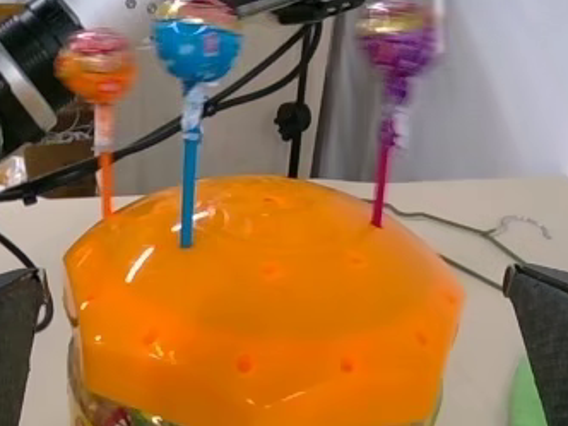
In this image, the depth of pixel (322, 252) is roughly 22.2cm.
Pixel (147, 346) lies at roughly 19.4cm from the camera.
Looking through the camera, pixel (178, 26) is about 19.1cm away.
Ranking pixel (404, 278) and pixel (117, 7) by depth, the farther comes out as pixel (117, 7).
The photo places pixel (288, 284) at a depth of 20.8cm.
